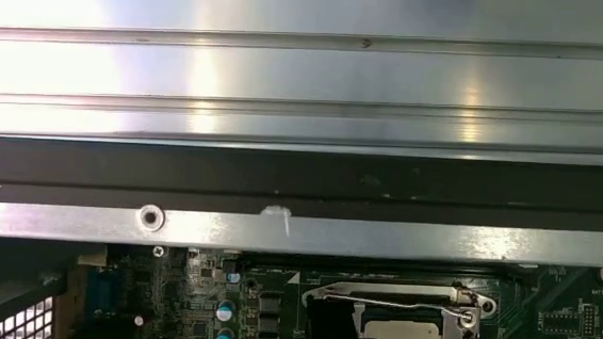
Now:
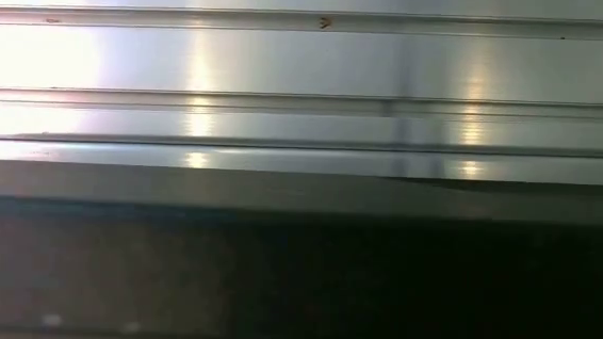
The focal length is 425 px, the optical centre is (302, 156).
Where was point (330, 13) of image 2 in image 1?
[368, 31]
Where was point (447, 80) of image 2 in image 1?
[459, 89]
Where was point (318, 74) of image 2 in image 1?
[357, 80]
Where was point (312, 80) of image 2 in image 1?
[352, 85]
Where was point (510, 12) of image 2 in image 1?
[511, 36]
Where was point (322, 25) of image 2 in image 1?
[361, 41]
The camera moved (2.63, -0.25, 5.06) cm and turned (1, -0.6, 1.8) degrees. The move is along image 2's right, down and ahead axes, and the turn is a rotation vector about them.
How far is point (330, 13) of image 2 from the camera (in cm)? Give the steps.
Match in image 1: (368, 31)
Lens distortion: small
Corrected for the turn = (368, 31) rotated by (-1, 0.6, -1.8) degrees = (368, 37)
Shift in x = 368 − 330 = 38 px
Pixels from centre = 368 − 302 = 66 px
Depth = (focal length × move right − pixels from centre × move ahead) ÷ shift = (425 × 2.63 − 66 × 5.06) ÷ 38 = (1117.75 − 333.96) ÷ 38 = 783.79 ÷ 38 = 20.6 cm
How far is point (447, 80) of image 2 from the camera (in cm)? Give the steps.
Match in image 1: (459, 89)
Lens distortion: small
Corrected for the turn = (459, 89) rotated by (-1, 0.6, -1.8) degrees = (462, 91)
Shift in x = 462 − 447 = 15 px
Pixels from centre = 462 − 302 = 160 px
Depth = (focal length × move right − pixels from centre × move ahead) ÷ shift = (425 × 2.63 − 160 × 5.06) ÷ 15 = (1117.75 − 809.6) ÷ 15 = 308.15 ÷ 15 = 20.5 cm
